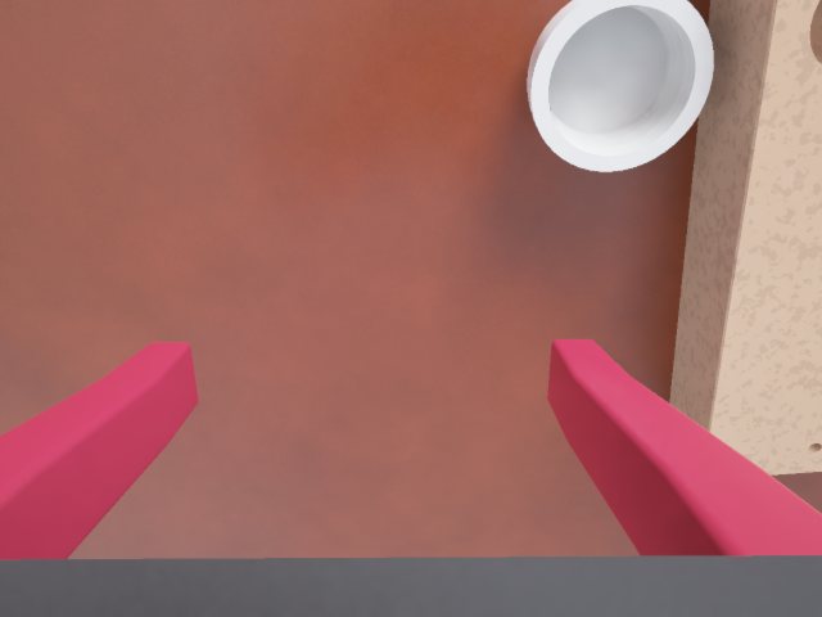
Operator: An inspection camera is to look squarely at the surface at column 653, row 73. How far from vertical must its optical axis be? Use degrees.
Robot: 0°
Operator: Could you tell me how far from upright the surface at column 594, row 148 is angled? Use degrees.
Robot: 3°
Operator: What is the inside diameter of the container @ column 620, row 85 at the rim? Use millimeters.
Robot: 35 mm
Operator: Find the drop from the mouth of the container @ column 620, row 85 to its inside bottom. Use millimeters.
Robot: 16 mm
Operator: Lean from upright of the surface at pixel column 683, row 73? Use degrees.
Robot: 3°
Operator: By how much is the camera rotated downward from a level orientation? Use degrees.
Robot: 58°
